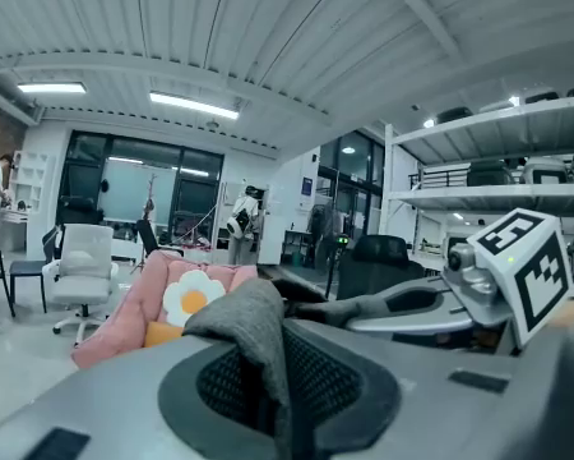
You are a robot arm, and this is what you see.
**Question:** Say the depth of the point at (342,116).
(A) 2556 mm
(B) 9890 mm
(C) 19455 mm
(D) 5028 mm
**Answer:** A

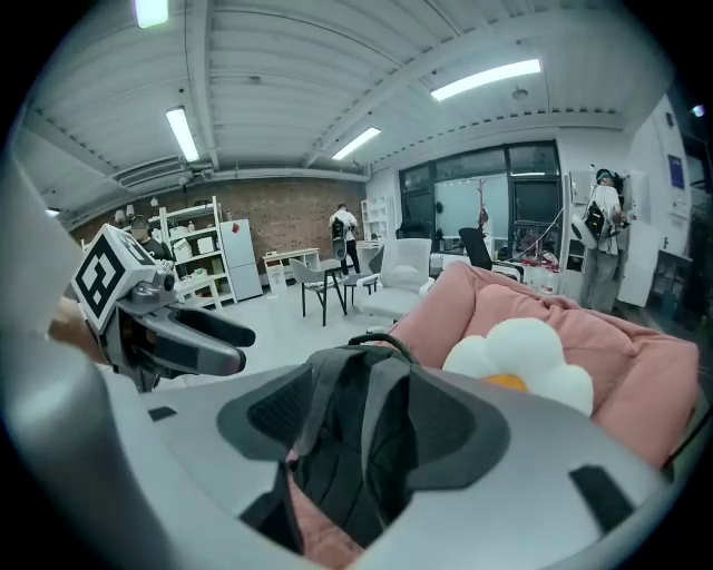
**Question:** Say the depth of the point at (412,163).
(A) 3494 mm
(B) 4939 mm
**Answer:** A

